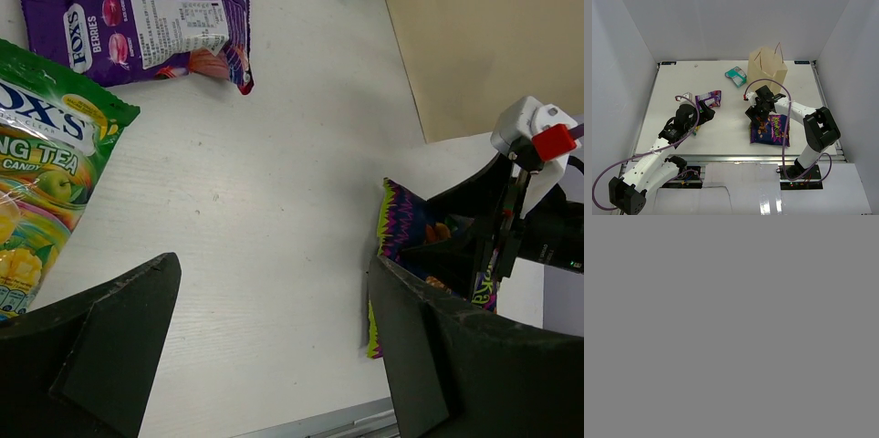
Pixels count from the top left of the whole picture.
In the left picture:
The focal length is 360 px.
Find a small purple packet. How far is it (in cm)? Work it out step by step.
Position in the image: (136, 31)
Edges: (29, 46), (249, 46)
Apparent span = 249 - 29 = 220 px
Actual span ≈ 14.1 cm
Depth = focal length · actual span / apparent span = 360 · 14.1 / 220 = 23.1 cm
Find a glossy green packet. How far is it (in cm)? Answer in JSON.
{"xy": [45, 173], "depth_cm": 19.9}
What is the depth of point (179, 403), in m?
0.281
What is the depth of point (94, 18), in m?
0.223
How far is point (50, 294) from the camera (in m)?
0.234
